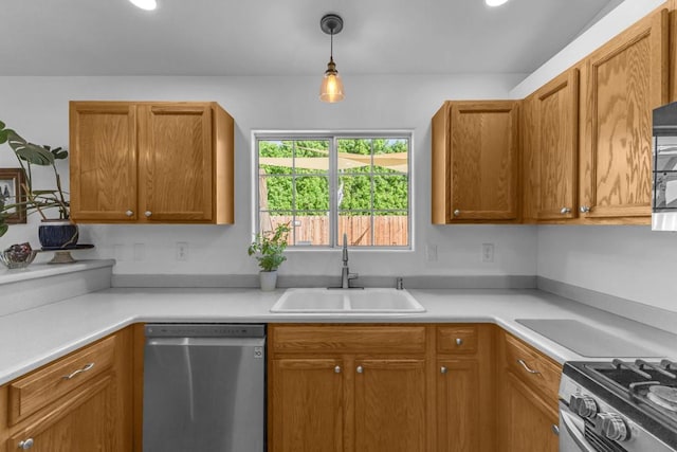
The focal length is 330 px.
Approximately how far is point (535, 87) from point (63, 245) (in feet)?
10.2

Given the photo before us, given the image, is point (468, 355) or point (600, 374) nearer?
point (600, 374)

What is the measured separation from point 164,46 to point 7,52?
1.06 m

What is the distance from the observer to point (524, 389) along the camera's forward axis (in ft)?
4.73

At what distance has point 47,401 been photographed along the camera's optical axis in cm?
120

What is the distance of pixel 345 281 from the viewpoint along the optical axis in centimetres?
226

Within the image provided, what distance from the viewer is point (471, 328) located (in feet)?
5.56

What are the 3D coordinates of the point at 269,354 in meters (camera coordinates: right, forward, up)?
(-0.36, 1.70, -0.66)

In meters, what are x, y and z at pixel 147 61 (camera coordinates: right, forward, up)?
(-1.31, 2.26, 1.12)

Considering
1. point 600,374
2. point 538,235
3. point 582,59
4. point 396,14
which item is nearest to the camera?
point 600,374

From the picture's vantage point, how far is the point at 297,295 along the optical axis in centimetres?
221

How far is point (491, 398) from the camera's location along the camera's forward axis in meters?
1.68

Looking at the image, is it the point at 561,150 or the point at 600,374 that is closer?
the point at 600,374

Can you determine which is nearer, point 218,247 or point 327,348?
point 327,348

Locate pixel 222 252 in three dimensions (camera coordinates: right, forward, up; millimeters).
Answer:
(-837, 2387, -191)

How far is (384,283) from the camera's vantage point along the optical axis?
2.35 m

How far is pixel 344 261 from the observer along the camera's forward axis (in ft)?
7.45

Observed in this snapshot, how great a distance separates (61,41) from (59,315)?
1.74 metres

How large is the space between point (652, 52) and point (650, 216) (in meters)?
0.57

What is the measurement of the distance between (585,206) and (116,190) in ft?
8.26

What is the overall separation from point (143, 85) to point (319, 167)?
139 cm

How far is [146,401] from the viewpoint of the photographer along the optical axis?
64.9 inches

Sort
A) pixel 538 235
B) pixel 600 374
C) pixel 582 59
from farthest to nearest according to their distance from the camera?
pixel 538 235 → pixel 582 59 → pixel 600 374
